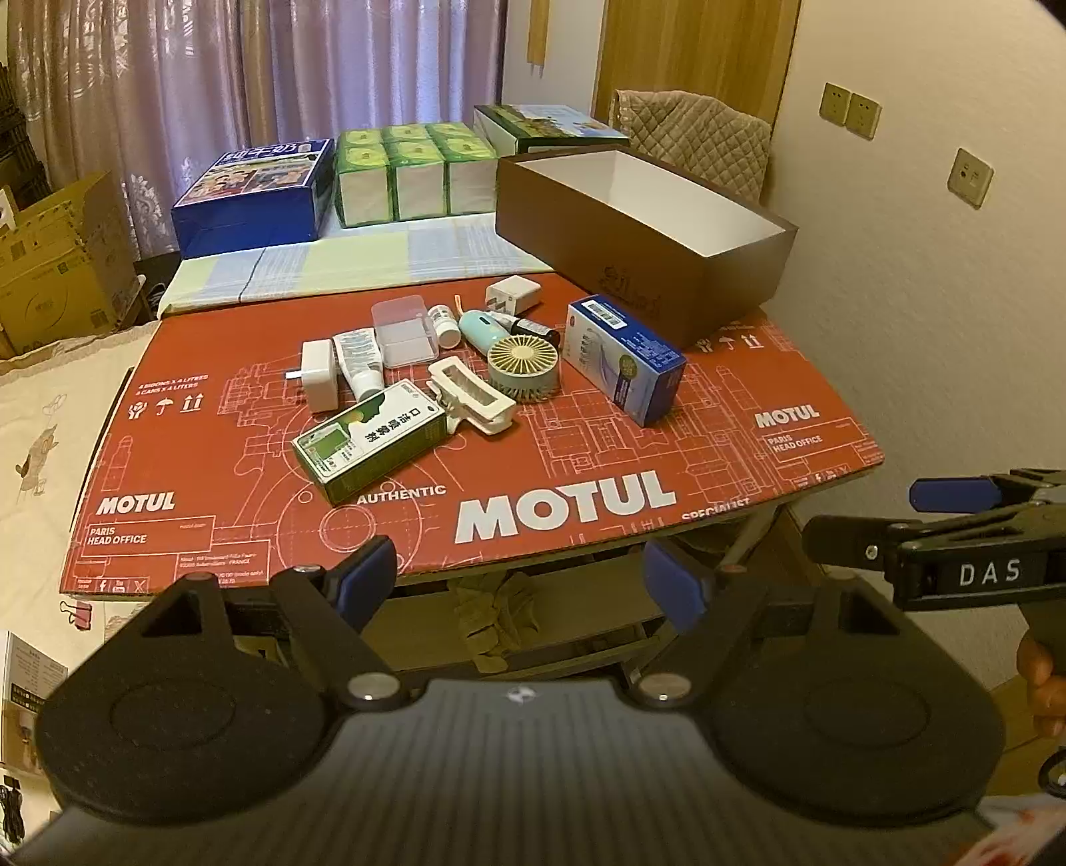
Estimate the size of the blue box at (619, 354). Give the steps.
True size ≈ 12.7 cm
Edges: (567, 310), (673, 400)
Size in pixels = sqrt((673 - 567)^2 + (400 - 310)^2) = 139 px
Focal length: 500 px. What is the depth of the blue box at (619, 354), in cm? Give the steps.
Depth = focal length * true size / size in pixels = 500 * 12.7 / 139 = 45.7 cm
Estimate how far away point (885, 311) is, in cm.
82.6
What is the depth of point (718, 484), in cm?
39.3
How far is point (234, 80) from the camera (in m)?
1.122
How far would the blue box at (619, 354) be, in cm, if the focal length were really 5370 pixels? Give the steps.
Depth = focal length * true size / size in pixels = 5370 * 12.7 / 139 = 490.6 cm
